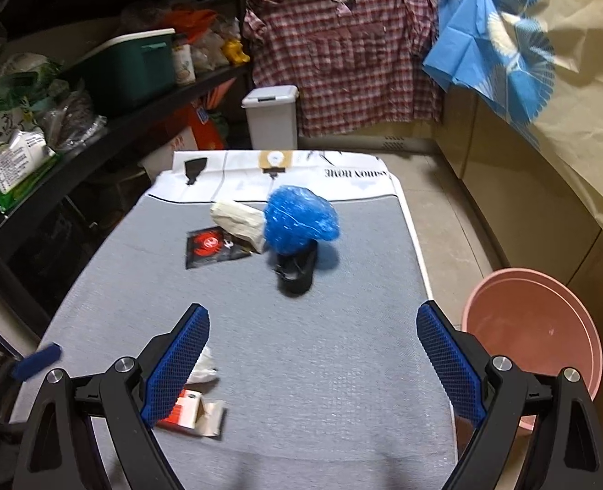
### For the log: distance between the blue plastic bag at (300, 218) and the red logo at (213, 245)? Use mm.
approx. 132mm

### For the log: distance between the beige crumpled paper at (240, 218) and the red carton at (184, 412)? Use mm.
approx. 234mm

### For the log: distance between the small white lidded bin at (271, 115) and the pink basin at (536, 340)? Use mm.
approx. 1018mm

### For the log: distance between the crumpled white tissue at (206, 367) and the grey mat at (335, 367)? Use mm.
approx. 117mm

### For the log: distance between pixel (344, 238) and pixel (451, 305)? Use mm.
approx. 445mm

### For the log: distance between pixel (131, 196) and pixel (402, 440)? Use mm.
approx. 699mm

